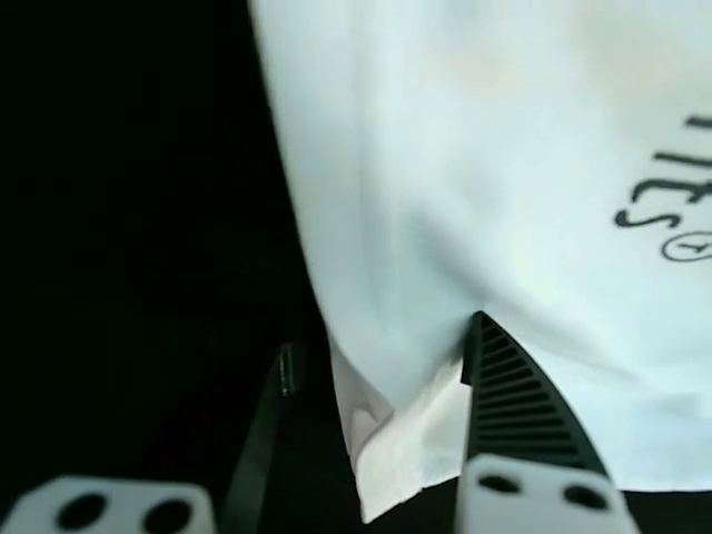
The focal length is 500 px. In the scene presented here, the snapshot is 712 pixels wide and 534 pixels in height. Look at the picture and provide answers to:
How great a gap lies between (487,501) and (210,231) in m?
0.08

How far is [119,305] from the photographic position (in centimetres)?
12.5

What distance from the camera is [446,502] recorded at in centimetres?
18.5

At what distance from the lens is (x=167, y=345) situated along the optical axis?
5.29 inches

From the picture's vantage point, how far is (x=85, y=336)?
0.422ft

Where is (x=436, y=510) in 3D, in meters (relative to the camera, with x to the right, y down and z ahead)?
(0.030, 0.090, 0.187)

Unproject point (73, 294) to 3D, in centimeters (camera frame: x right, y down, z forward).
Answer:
(-6.7, 0.7, 12.1)

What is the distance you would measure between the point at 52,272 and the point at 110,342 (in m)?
0.03

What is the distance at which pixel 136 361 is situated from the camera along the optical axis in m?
0.14

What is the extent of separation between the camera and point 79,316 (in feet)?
0.41

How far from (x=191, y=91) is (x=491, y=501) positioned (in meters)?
0.09

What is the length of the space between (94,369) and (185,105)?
3.10 inches

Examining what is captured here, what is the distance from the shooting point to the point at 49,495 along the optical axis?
76 millimetres

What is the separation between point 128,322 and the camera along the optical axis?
12.8 cm

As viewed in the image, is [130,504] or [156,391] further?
[156,391]

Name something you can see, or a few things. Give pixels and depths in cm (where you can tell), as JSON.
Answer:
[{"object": "bare black tabletop", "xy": [134, 221], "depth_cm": 11.2}, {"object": "white shirt", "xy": [466, 167]}]
